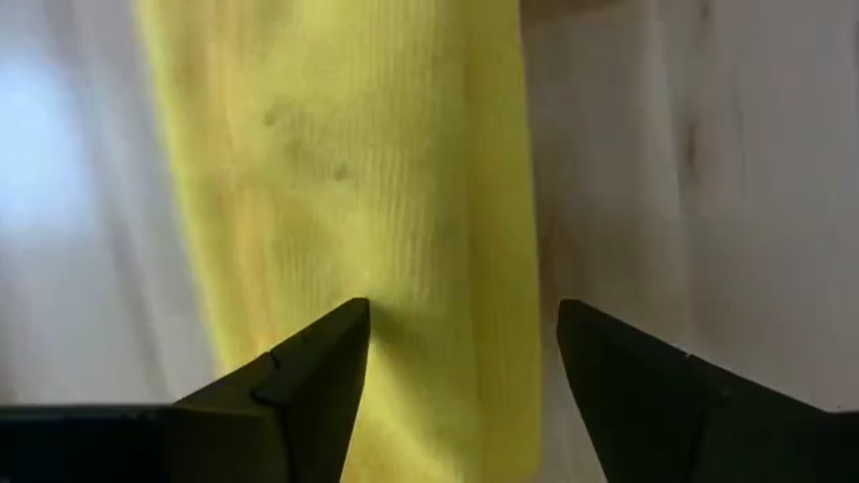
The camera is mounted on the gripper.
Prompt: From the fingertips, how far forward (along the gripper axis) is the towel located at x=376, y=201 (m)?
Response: 0.011 meters

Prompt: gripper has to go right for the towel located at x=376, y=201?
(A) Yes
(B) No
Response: (B) No

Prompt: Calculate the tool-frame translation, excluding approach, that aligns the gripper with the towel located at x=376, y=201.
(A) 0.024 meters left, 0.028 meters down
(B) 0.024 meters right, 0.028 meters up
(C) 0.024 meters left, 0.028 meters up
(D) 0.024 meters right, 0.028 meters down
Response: (C) 0.024 meters left, 0.028 meters up

